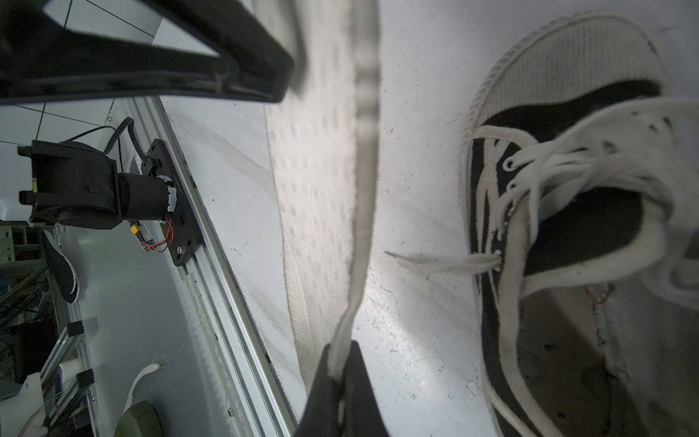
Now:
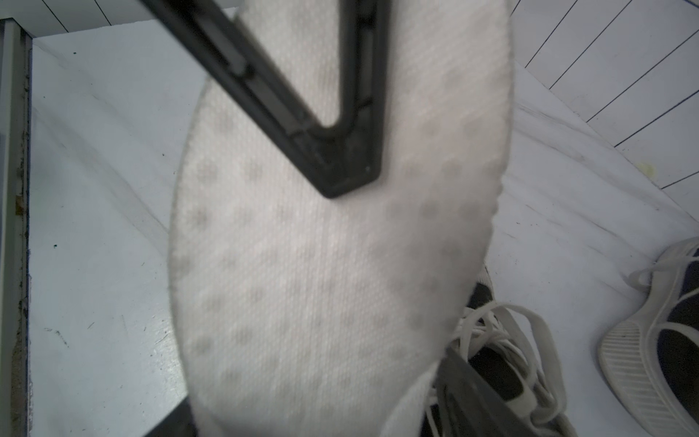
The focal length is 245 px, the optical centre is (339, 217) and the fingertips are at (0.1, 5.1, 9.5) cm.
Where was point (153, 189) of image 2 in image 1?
[241, 137]
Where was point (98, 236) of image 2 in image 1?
[228, 186]
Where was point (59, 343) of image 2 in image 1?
[238, 255]
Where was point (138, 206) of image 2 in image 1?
[238, 155]
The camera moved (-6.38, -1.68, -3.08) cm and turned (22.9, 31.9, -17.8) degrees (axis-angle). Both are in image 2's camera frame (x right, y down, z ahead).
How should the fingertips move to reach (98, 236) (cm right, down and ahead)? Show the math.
In image 1: (228, 186)
Lens distortion: small
With the camera's turn undone = (228, 186) rotated by (-22.9, -31.9, 17.8) degrees = (-14, 214)
Shift in x = -14 − 98 = -112 px
Pixels from centre = -14 − 339 = -353 px
Depth = (focal length × move right − pixels from centre × move ahead) ÷ shift = (245 × (-6.38) − (-353) × (-3.08)) ÷ (-112) = (-1563.1 − 1087.24) ÷ (-112) = -2650.34 ÷ (-112) = 23.7 cm
Right of the camera ≈ -23.4 cm
Down from the camera ≈ 1.7 cm
Offset = (right, down, depth) − fingertips = (-23.4, 1.7, 23.7) − (0.1, 5.1, 9.5) = (-23.5, -3.4, 14.2) cm
If I closed now, would that point be between the fingertips? no
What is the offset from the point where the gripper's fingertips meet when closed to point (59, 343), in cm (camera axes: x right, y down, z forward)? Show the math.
In image 1: (238, 255)
Lens distortion: small
With the camera's turn undone = (238, 255) rotated by (-22.9, -31.9, 17.8) degrees = (-94, 337)
Shift in x = -94 − 59 = -153 px
Pixels from centre = -94 − 339 = -433 px
Depth = (focal length × move right − pixels from centre × move ahead) ÷ shift = (245 × (-6.38) − (-433) × (-3.08)) ÷ (-153) = (-1563.1 − 1333.64) ÷ (-153) = -2896.74 ÷ (-153) = 18.9 cm
Right of the camera ≈ -21.7 cm
Down from the camera ≈ 9.1 cm
Offset = (right, down, depth) − fingertips = (-21.7, 9.1, 18.9) − (0.1, 5.1, 9.5) = (-21.8, 4.0, 9.4) cm
If I closed now, would that point be between the fingertips? no
